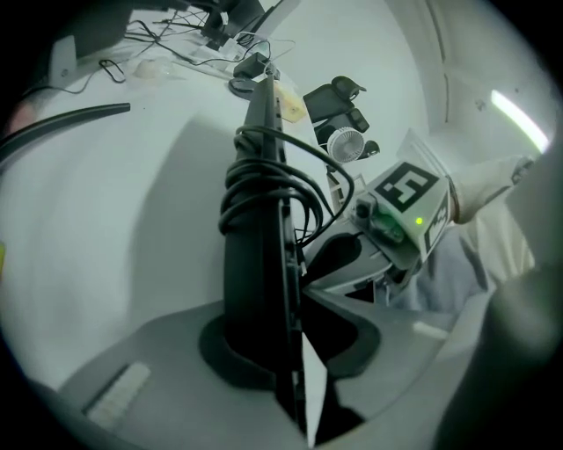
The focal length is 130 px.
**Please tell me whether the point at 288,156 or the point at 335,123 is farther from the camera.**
The point at 335,123.

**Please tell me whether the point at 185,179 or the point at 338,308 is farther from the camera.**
The point at 185,179.

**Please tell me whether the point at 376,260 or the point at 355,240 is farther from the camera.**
The point at 355,240.

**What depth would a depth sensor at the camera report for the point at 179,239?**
The point at 179,239 sits about 91 mm away.

